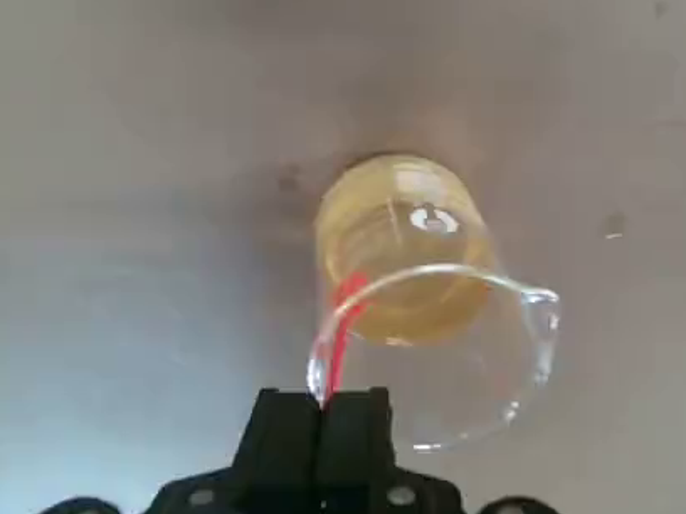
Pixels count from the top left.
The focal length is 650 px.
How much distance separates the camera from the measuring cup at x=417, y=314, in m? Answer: approximately 0.270m
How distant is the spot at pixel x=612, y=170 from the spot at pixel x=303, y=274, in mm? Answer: approximately 145mm
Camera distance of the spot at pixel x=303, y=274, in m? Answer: approximately 0.300m
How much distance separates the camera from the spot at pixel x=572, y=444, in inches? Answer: approximately 14.6in
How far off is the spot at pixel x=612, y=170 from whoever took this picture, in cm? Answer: approximately 27.8cm
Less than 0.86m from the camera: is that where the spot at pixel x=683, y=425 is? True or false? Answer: true
